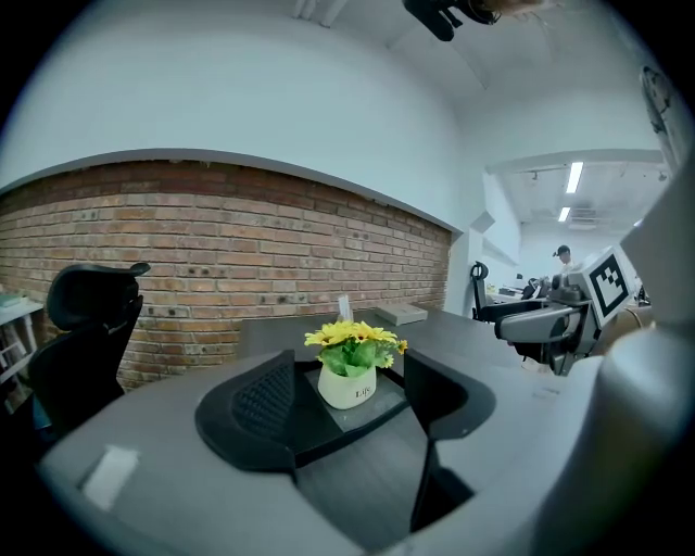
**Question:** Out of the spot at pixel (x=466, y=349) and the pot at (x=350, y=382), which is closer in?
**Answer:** The pot at (x=350, y=382).

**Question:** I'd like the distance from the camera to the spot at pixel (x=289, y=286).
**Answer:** 74.1cm.

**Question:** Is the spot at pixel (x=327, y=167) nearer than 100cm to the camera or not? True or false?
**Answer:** True.

